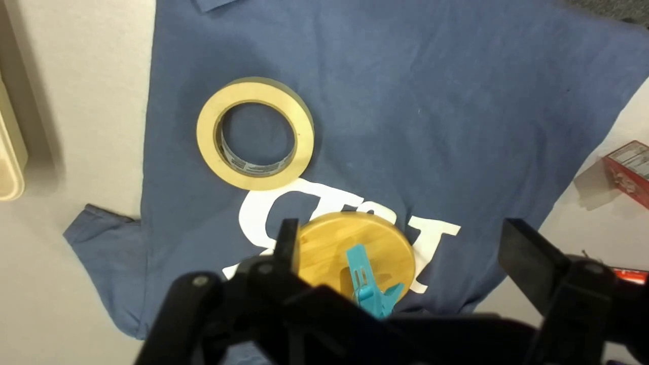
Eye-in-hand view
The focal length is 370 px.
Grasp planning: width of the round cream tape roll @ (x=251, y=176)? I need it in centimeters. 11.2cm
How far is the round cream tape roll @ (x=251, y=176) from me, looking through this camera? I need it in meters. 0.381m
